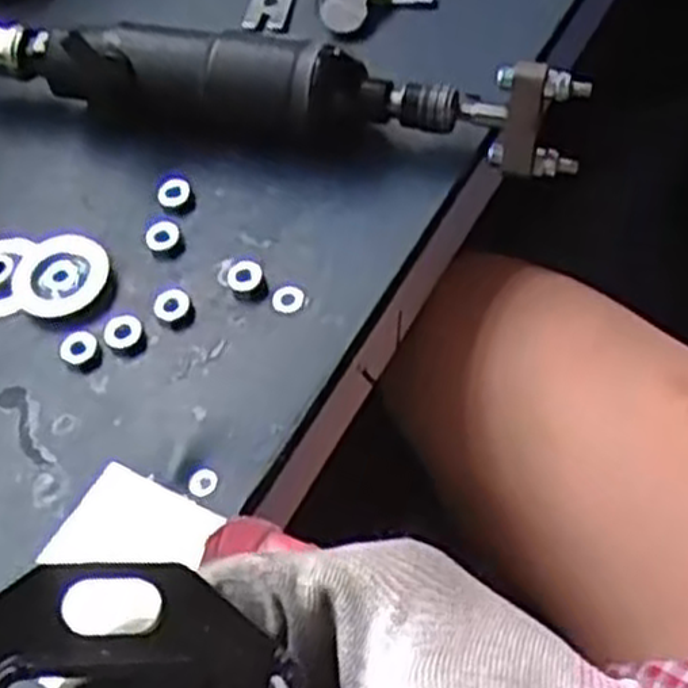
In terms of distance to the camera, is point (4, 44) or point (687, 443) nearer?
point (687, 443)

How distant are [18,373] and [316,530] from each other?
193 millimetres

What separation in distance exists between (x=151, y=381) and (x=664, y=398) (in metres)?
0.206

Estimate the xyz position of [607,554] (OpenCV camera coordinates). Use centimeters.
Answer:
(10.7, 8.6, 40.6)

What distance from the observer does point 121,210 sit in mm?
435

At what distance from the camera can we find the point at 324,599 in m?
0.207

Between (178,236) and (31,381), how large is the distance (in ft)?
0.277

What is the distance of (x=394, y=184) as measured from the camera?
1.406 ft

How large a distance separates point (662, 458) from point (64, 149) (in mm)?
296

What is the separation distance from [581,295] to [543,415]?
0.224 ft

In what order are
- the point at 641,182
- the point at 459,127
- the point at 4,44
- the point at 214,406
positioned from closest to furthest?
the point at 214,406 → the point at 459,127 → the point at 4,44 → the point at 641,182

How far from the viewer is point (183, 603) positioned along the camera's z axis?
195 mm

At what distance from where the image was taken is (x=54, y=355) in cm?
39.5

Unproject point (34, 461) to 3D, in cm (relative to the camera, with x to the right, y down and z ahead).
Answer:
(-11.3, 4.3, 37.1)

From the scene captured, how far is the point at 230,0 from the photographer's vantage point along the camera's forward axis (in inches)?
21.12

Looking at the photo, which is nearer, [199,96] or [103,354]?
[103,354]

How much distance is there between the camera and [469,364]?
433 millimetres

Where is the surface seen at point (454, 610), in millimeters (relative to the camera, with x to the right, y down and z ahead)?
(23, 55, 205)

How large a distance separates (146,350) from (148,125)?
11.4 centimetres

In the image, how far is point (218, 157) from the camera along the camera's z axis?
449 millimetres

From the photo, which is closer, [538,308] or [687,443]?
[687,443]

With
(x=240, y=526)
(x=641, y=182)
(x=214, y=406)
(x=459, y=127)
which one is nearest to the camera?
(x=240, y=526)

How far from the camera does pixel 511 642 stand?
0.656ft
